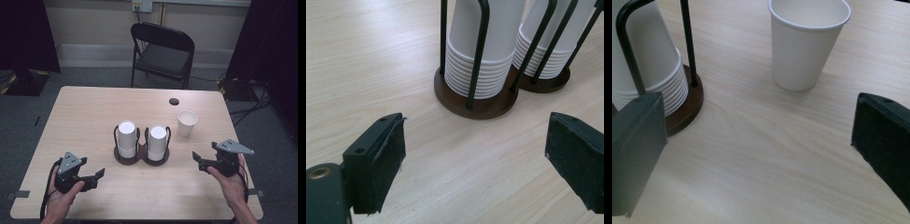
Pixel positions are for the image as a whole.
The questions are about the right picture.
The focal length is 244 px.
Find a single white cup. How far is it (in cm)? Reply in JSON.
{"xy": [807, 36], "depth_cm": 20.9}
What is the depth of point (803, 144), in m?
0.23
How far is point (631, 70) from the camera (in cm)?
17.8
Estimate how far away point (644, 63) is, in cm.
19.2
